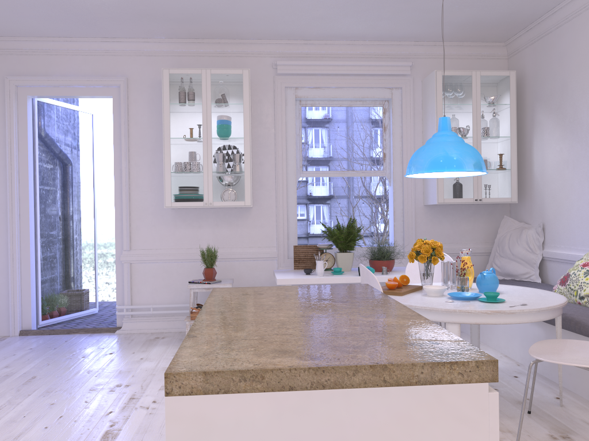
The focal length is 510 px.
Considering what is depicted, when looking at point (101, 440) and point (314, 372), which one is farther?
point (101, 440)

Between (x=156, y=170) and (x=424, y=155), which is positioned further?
(x=156, y=170)

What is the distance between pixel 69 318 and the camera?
5.72 m

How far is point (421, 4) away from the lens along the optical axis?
4362mm

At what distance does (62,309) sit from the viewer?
5.61 m

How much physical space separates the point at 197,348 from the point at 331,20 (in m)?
4.18

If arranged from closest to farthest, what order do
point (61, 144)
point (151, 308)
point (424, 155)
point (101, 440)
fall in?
point (101, 440), point (424, 155), point (151, 308), point (61, 144)

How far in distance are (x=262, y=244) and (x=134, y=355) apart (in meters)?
1.66

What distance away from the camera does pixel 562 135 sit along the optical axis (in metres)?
4.50

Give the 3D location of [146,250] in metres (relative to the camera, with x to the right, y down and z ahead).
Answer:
(-1.49, 0.30, 5.14)

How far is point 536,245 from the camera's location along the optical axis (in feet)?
16.0

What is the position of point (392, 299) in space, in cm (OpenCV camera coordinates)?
(34, 27, 176)

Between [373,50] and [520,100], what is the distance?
159 cm

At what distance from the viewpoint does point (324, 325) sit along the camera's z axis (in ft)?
4.44

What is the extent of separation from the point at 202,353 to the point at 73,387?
2826mm

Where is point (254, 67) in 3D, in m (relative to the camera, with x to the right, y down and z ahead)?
(-0.41, -1.57, 5.22)

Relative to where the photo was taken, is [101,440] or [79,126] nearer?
[101,440]

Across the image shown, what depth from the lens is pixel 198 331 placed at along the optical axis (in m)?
1.31

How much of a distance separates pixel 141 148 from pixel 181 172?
66cm

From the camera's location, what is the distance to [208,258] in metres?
4.66

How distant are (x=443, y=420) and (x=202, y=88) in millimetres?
4282

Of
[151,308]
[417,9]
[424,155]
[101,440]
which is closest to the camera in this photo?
[101,440]

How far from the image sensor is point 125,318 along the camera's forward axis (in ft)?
16.8
